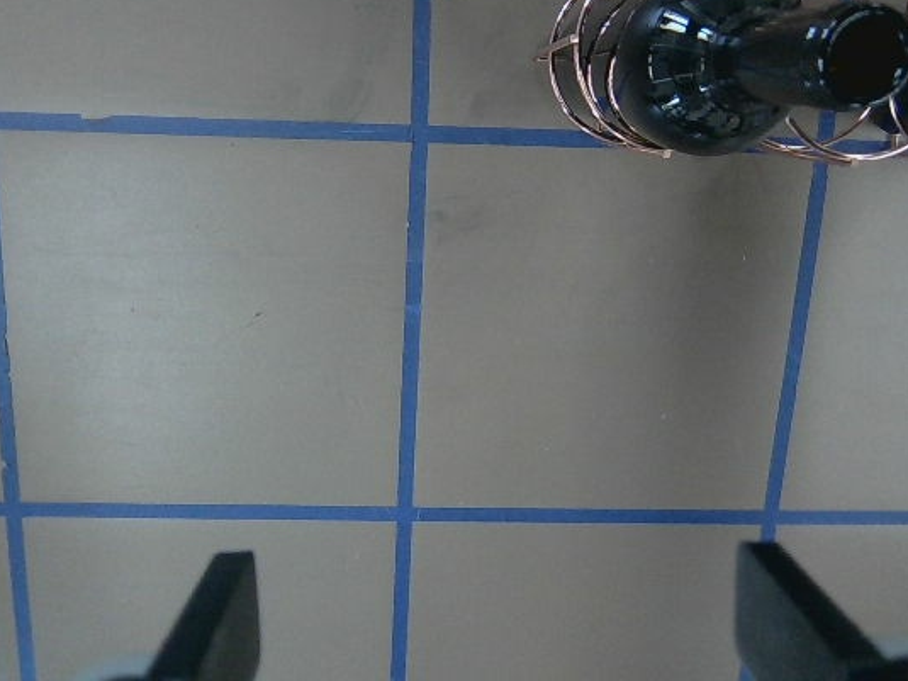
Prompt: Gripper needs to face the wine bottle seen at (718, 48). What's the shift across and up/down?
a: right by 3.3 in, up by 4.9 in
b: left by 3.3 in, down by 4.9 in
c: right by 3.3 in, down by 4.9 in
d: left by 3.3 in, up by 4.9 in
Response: a: right by 3.3 in, up by 4.9 in

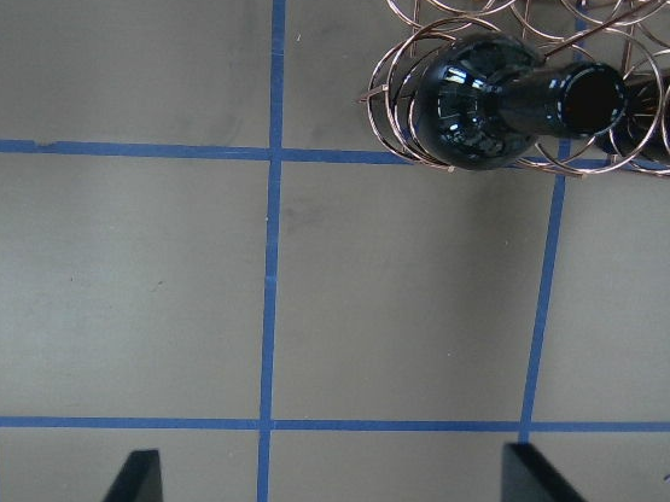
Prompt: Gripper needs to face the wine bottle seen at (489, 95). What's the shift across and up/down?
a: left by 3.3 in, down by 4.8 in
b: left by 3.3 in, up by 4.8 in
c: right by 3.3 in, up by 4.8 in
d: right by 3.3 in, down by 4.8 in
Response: c: right by 3.3 in, up by 4.8 in

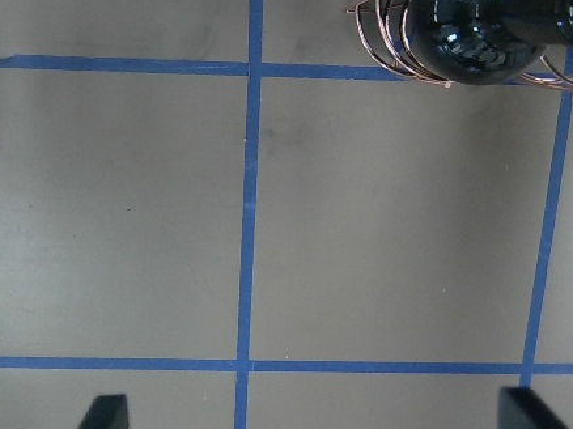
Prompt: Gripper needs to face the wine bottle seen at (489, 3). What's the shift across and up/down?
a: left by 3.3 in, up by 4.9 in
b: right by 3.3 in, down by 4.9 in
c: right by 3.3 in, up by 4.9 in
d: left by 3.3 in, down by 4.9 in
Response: c: right by 3.3 in, up by 4.9 in

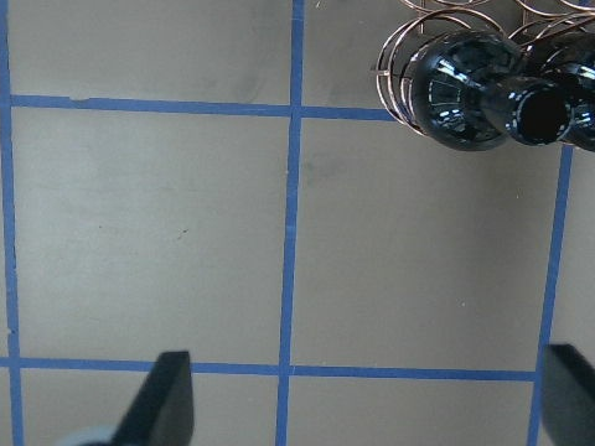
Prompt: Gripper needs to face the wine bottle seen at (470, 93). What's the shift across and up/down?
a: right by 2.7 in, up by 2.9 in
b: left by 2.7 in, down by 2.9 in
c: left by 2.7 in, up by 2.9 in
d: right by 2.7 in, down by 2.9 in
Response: a: right by 2.7 in, up by 2.9 in

